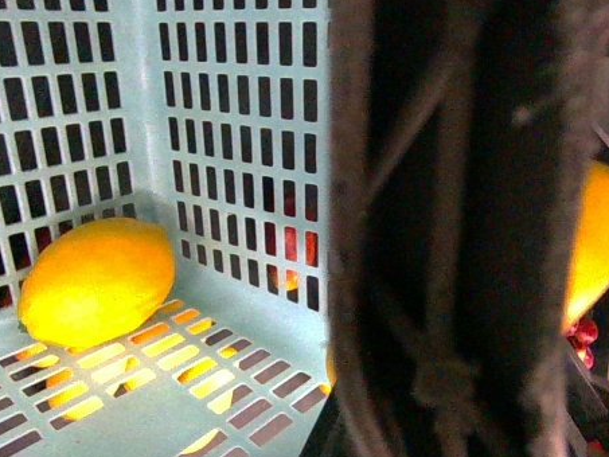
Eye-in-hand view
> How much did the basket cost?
I can't tell its price from the photo.
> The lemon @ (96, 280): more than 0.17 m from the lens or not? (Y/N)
Y.
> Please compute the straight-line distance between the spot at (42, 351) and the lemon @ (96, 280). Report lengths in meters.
0.056 m.
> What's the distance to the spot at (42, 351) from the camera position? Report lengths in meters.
0.304 m.
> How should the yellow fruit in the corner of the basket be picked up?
Grip it gently around its sides and lift it straight up, clear of the basket walls.
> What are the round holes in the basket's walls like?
They're rectangular, not round.
